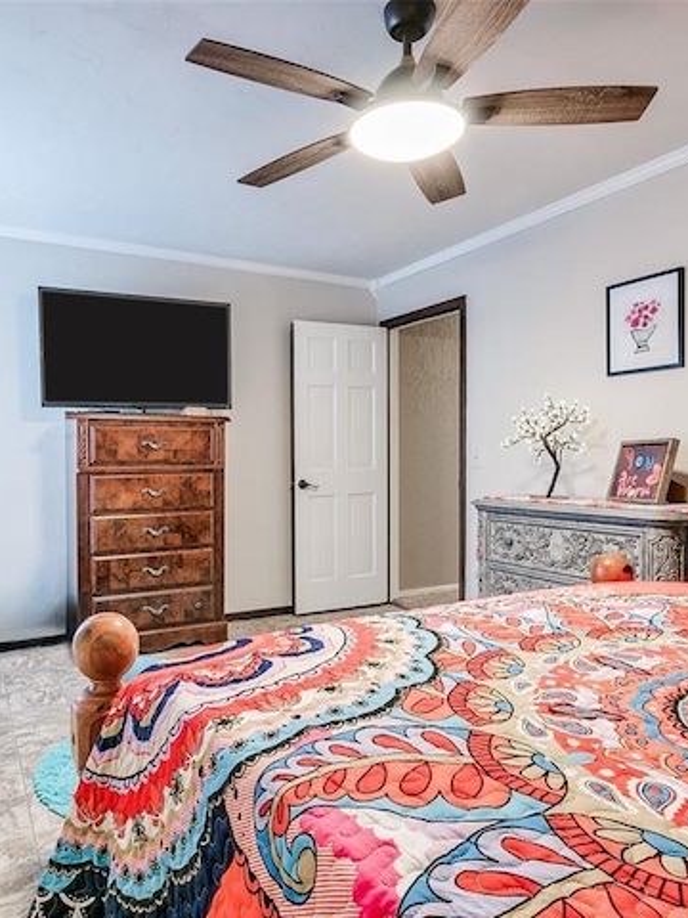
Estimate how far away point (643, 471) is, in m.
2.850
